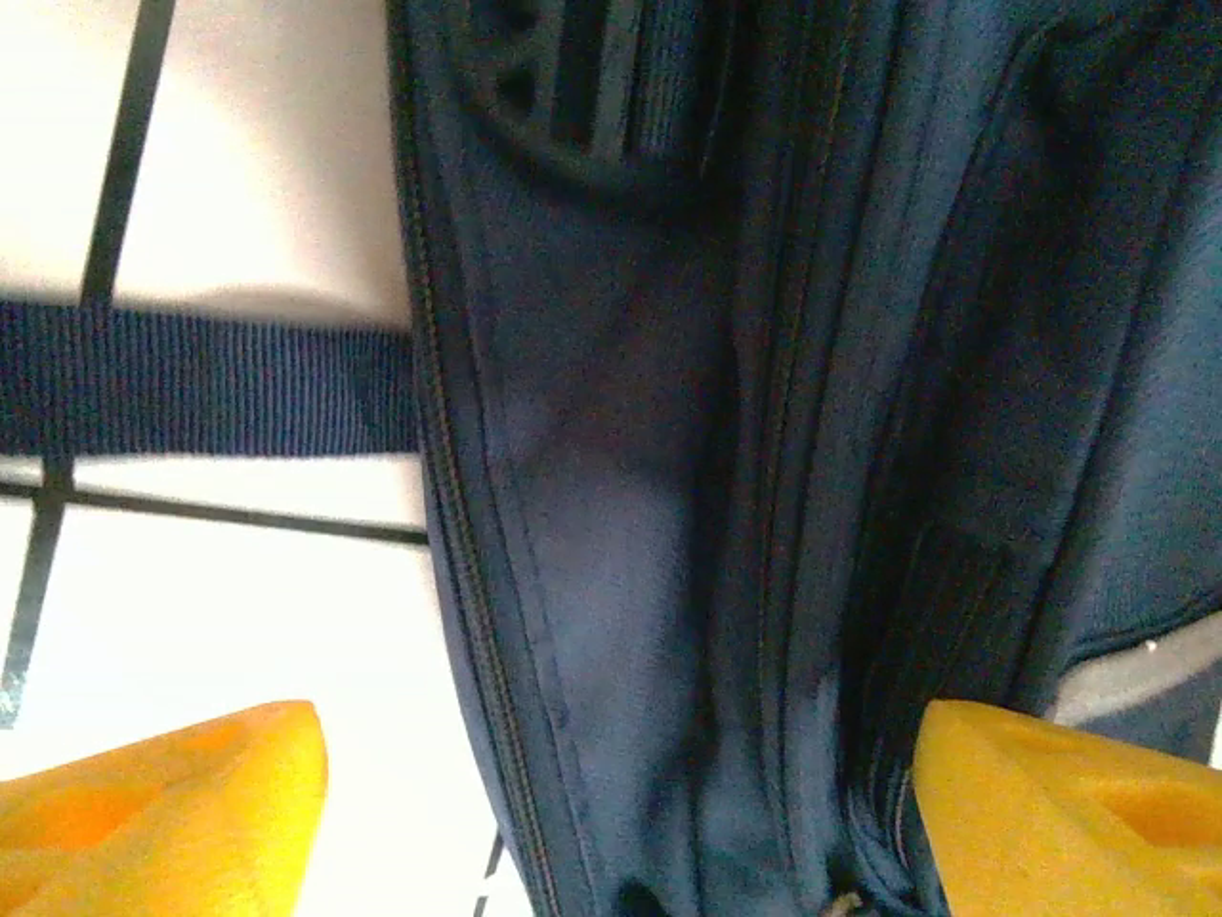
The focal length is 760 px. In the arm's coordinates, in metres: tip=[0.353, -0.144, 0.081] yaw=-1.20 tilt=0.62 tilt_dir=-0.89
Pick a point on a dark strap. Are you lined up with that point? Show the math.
Dark strap: pixel (191, 383)
Going straight down, the gripper lands at: (502, 633)
Error right in the picture ~ -0.035 m
Error up in the picture ~ 0.038 m
Picture right, in the arm's axes = (cos(yaw), sin(yaw)) = (cos(-1.20), sin(-1.20)) = (0.362, -0.932)
Picture up, in the arm's axes = (-sin(yaw), cos(yaw)) = (0.932, 0.362)
Move = error right * picture right + error up * picture up = -0.035 * (0.362, -0.932) + 0.038 * (0.932, 0.362) = (0.023, 0.046) m
Goal = tip + move = (0.353, -0.144) + (0.023, 0.046) = (0.376, -0.098) m
Length of the move = sqrt(0.023**2 + 0.046**2) = 0.051 m
Lined up (within 0.02 m)? 0.051 >= 0.02, so no
